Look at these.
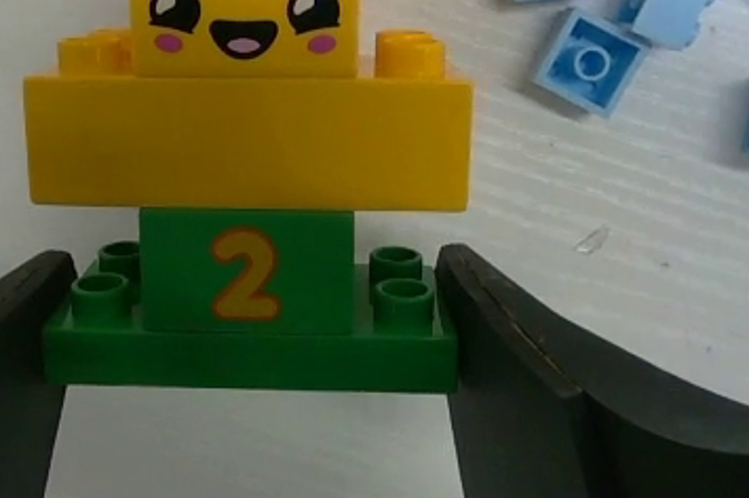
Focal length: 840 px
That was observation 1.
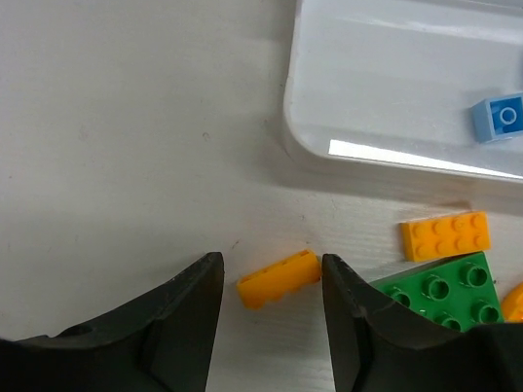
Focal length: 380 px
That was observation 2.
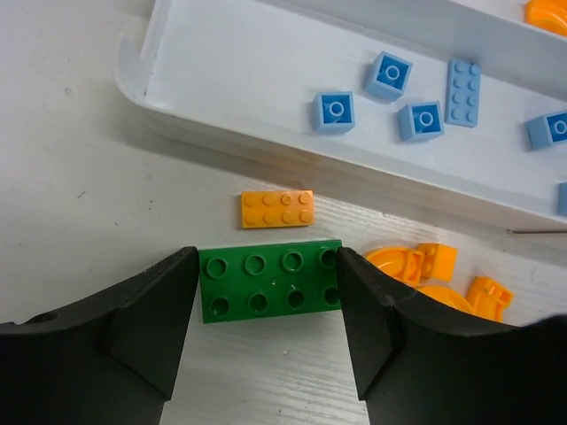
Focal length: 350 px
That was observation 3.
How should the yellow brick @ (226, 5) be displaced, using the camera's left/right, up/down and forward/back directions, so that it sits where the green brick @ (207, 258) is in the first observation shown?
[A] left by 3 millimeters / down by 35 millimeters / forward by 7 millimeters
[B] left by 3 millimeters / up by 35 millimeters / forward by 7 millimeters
A
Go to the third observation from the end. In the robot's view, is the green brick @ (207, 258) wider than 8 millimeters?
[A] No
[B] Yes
B
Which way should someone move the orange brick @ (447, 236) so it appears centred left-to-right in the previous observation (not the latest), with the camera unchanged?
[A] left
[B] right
A
